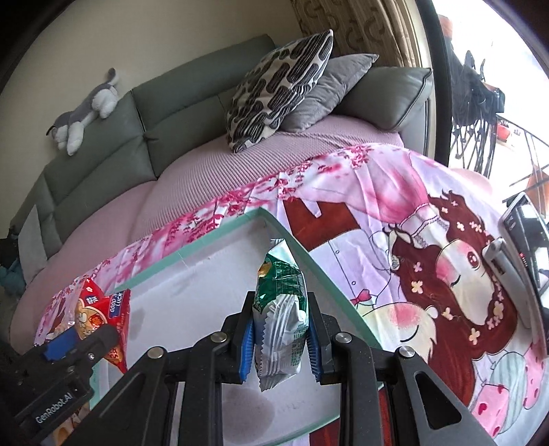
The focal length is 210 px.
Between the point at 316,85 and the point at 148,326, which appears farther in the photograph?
the point at 316,85

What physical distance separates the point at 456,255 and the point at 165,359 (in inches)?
9.60

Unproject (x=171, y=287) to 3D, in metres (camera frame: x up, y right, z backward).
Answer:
(-0.058, -0.136, -0.240)

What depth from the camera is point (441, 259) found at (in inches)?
6.39

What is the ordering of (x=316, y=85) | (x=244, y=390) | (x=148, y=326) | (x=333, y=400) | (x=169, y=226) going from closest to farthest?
(x=333, y=400)
(x=244, y=390)
(x=148, y=326)
(x=169, y=226)
(x=316, y=85)

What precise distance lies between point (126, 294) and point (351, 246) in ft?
0.714

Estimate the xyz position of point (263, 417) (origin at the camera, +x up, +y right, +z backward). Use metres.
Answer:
(-0.131, -0.011, -0.117)

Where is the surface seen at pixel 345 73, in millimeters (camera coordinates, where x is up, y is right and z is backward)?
(484, 193, -440)

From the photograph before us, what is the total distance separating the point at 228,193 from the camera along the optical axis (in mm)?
376

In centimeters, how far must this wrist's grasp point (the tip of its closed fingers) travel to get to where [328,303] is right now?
5.6

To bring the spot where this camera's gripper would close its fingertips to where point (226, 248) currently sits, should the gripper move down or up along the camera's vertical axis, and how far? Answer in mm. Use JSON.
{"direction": "up", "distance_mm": 29}

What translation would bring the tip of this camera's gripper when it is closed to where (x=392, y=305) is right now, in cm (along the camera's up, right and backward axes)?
(-1.7, 9.4, -2.4)

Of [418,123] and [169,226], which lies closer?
[169,226]

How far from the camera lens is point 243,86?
0.474 m

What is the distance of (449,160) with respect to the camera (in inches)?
31.41

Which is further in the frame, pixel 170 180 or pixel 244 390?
pixel 170 180

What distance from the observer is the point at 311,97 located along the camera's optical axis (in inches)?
18.23

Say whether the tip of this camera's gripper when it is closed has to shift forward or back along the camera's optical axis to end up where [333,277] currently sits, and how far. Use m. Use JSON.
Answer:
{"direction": "forward", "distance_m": 0.065}

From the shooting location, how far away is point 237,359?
6.9cm

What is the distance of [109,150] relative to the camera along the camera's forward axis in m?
0.726

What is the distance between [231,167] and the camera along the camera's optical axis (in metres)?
0.450

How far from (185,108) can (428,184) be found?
99.2 centimetres

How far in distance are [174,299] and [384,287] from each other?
22.9cm

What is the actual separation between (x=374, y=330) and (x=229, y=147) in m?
0.561

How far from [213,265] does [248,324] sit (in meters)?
0.174

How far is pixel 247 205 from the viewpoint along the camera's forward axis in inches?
12.74

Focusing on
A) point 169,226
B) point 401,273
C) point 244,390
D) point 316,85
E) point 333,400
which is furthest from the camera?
point 316,85
